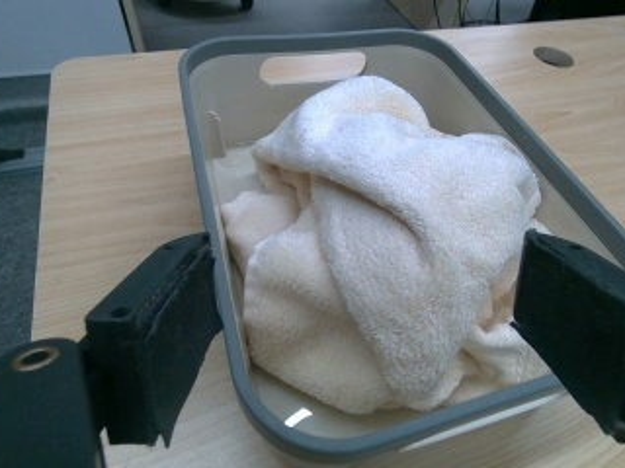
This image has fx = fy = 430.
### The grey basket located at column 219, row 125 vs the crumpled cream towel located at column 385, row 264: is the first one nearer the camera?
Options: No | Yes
No

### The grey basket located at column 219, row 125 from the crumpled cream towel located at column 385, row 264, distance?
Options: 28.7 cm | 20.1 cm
20.1 cm

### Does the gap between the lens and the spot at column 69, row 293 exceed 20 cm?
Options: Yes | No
Yes

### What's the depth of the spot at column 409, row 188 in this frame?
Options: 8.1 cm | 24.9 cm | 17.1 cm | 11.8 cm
17.1 cm

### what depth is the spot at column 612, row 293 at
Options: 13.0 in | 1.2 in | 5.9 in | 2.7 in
2.7 in

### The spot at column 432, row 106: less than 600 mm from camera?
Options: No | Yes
Yes

